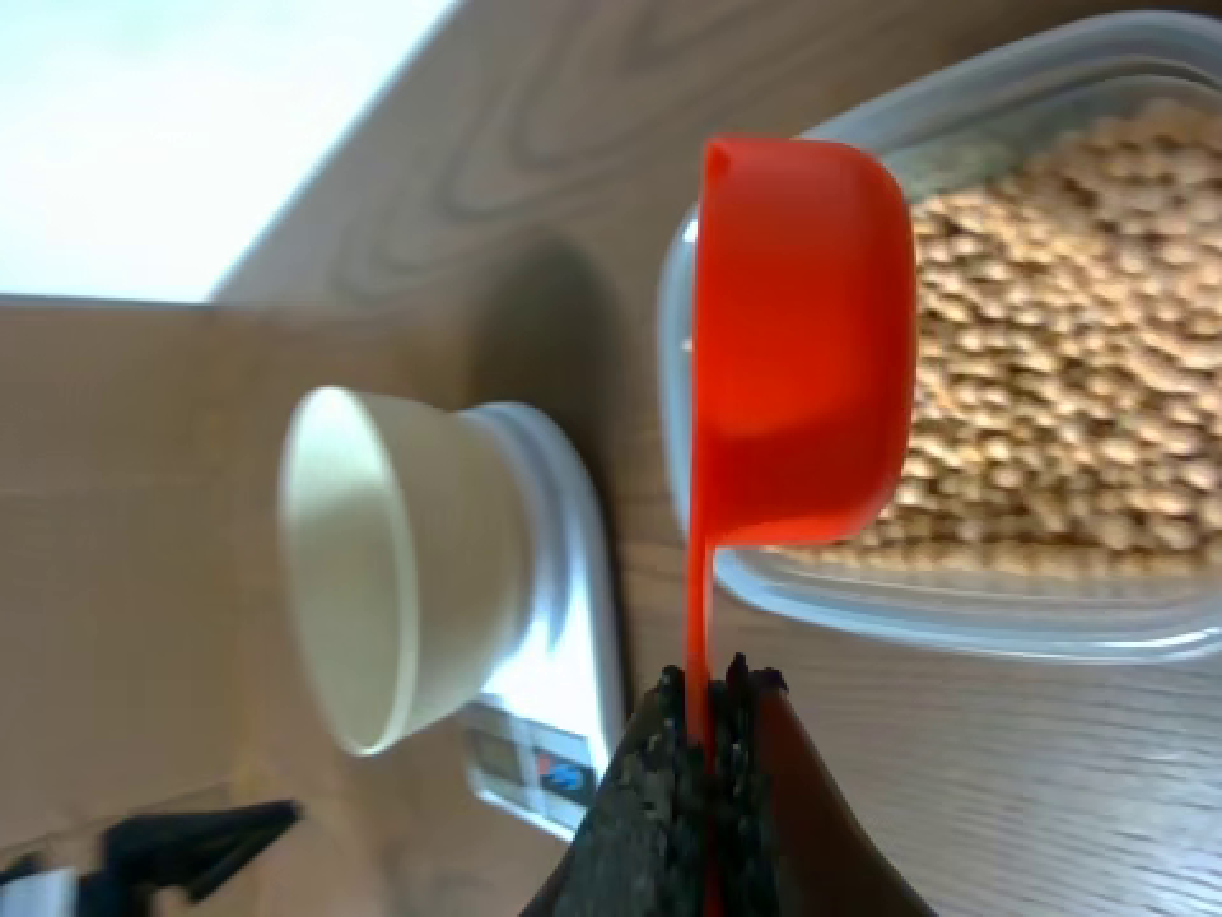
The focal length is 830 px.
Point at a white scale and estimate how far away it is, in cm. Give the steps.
Position in the image: (548, 714)
Opposite edges: (542, 828), (546, 416)
Apparent size = √((546 - 542)² + (828 - 416)²) = 412 px
Real size ≈ 21.4 cm
Depth = focal length × real size / apparent size = 830 × 21.4 / 412 = 43.1 cm
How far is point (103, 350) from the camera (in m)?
0.969
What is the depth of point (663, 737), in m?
0.084
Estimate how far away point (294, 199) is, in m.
0.727
